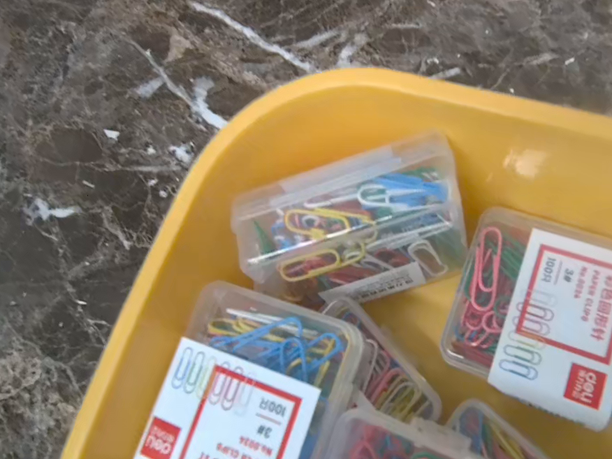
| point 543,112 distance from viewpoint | 115 mm |
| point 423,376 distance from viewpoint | 160 mm |
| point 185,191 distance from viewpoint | 143 mm |
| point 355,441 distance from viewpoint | 118 mm |
